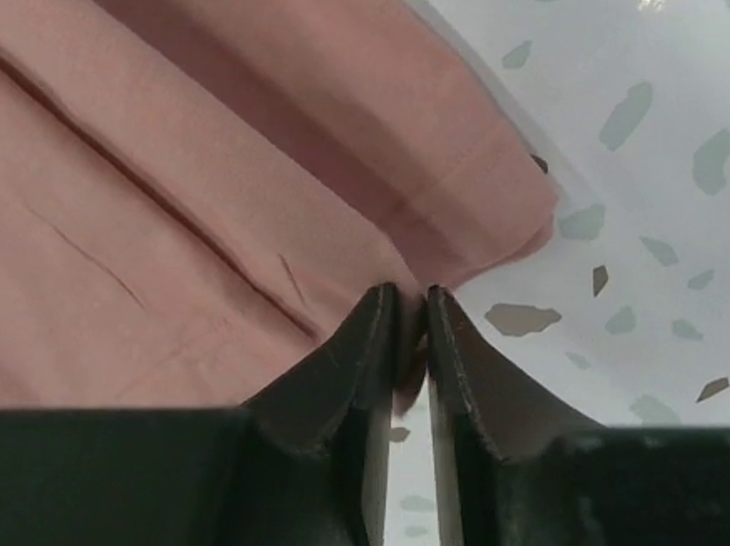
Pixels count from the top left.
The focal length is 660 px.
How far forward is the pink cloth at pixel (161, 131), measured from the fingertips along where the gripper points?
1) 7.2cm
2) 4.9cm
=> 2
is the pink cloth more right than the gripper fingers
1) No
2) Yes
=> 1
